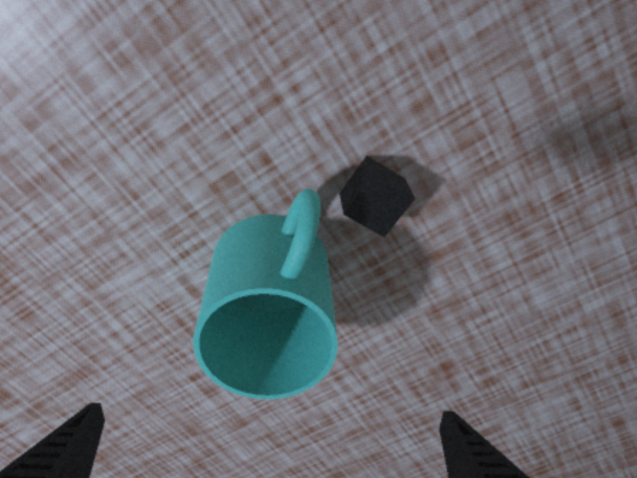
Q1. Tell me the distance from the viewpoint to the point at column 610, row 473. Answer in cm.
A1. 44.9

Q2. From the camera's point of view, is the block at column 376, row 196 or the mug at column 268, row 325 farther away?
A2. mug

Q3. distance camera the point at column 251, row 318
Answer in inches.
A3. 13.2

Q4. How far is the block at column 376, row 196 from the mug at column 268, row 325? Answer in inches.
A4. 4.4

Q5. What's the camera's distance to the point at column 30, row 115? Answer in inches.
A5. 10.9

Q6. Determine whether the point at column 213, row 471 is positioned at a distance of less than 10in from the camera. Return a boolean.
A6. false

